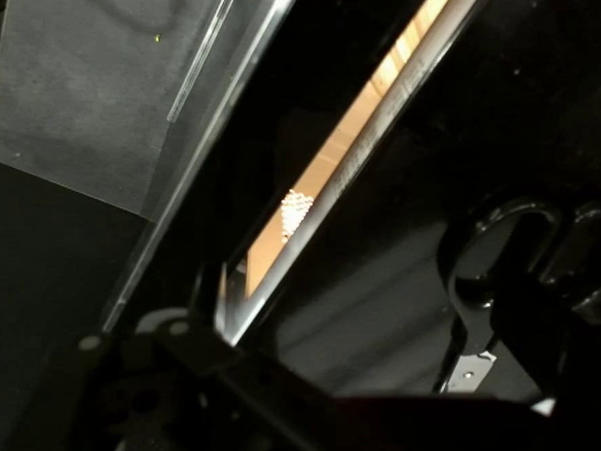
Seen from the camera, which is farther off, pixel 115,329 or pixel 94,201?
Pixel 94,201.
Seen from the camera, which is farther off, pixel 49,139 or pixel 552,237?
Pixel 49,139.
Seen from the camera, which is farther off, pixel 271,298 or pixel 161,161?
Pixel 161,161.
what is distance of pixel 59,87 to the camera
462 mm.
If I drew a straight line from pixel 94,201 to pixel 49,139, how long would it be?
79 mm.
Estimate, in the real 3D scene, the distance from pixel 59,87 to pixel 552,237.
448 mm.
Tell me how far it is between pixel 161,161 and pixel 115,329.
343 mm.
